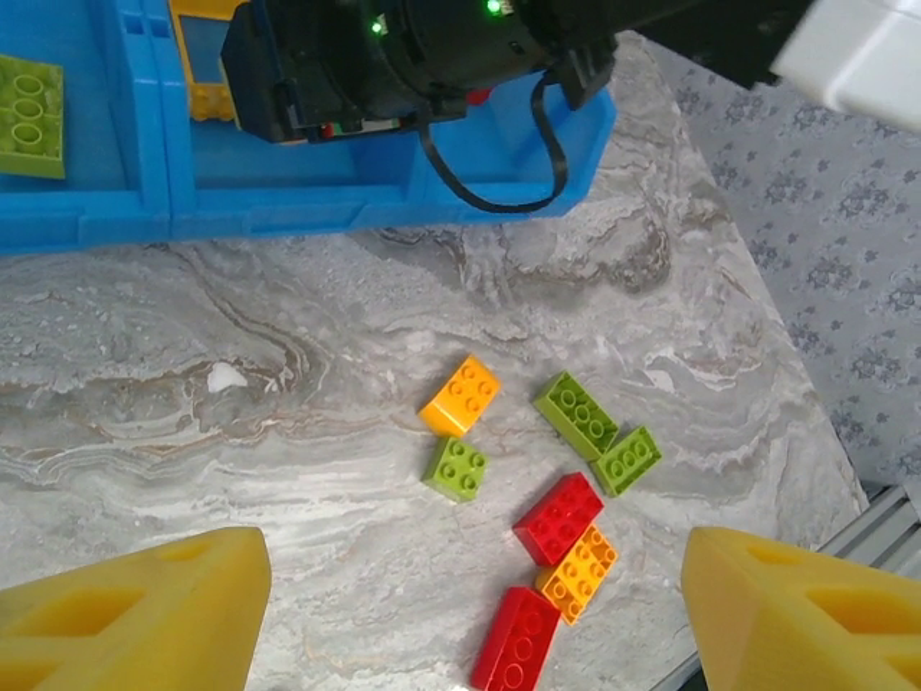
### Seen from the camera, does reaching the lime green brick seen at (x=30, y=85) from its left put the hand between the small green brick seen at (x=567, y=406) and the lime green brick seen at (x=30, y=85)?
no

### Seen from the wrist camera, should the robot steer its gripper left or right to retreat from the small green brick seen at (x=567, y=406)?
left

### If you scatter-plot the objects' pixel coordinates on matplotlib's default y-up axes without inverting them, which of the small green brick seen at (x=567, y=406) or the lime green brick seen at (x=30, y=85) is plotted higher?
the small green brick

### Should the gripper head right in the camera's view if it wants to get sideways closer to the lime green brick seen at (x=30, y=85)?
no

